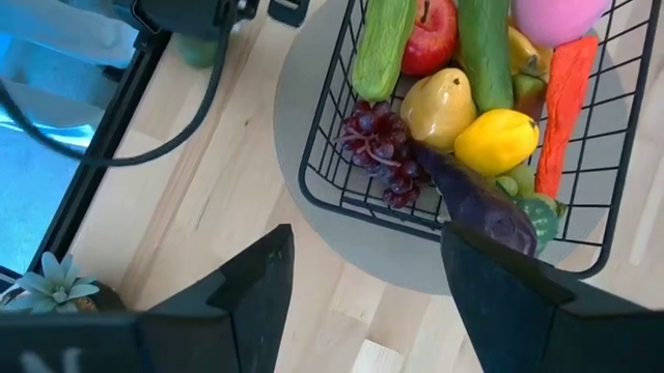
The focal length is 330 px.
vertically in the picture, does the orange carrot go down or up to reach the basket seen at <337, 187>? down
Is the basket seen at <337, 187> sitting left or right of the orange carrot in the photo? left
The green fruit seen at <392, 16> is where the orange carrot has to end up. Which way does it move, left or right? left
